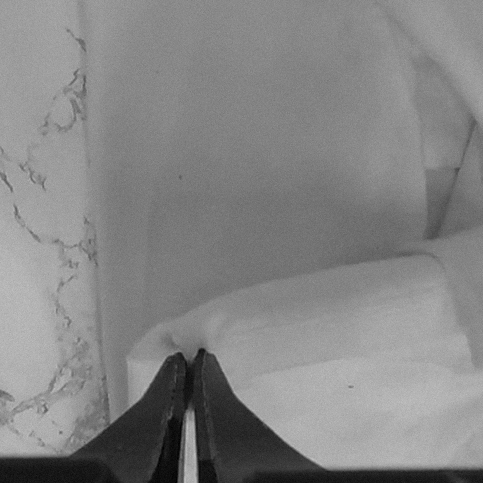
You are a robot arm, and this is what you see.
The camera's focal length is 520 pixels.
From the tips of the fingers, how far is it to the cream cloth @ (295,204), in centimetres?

The gap is 10 cm.

